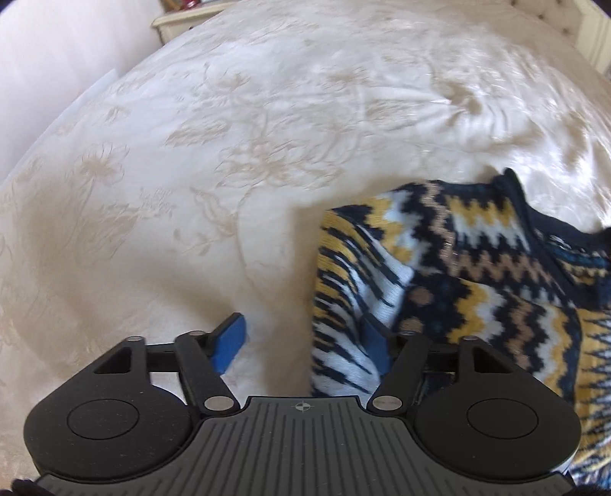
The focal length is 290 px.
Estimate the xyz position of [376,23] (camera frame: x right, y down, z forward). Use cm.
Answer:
(14.4, -45.3, 40.1)

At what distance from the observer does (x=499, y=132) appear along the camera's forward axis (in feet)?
0.738

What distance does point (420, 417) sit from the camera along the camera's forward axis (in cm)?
5.3

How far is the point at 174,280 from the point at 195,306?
0.071 ft

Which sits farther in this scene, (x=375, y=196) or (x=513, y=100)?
(x=513, y=100)

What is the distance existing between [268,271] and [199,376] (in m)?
0.093

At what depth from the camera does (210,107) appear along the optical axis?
0.240 m

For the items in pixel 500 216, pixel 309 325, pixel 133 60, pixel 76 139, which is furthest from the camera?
pixel 133 60

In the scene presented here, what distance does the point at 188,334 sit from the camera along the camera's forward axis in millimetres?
97

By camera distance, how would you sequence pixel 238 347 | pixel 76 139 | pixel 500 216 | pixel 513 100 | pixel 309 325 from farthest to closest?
1. pixel 513 100
2. pixel 76 139
3. pixel 500 216
4. pixel 309 325
5. pixel 238 347

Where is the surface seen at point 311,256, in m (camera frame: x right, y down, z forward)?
(0.005, 0.000, 0.163)

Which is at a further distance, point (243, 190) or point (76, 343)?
point (243, 190)

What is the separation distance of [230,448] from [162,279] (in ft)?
0.419

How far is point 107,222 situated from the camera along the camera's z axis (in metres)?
0.167

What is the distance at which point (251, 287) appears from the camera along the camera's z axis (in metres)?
0.155

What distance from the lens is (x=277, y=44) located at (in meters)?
0.318

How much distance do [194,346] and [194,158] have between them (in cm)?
16.3

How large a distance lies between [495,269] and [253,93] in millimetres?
265

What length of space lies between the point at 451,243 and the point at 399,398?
4.91 inches

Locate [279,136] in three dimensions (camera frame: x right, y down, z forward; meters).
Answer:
(-0.019, -0.096, 0.216)

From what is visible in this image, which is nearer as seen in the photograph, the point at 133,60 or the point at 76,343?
the point at 76,343

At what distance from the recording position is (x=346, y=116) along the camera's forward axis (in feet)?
0.753

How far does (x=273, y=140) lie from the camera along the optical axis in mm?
214
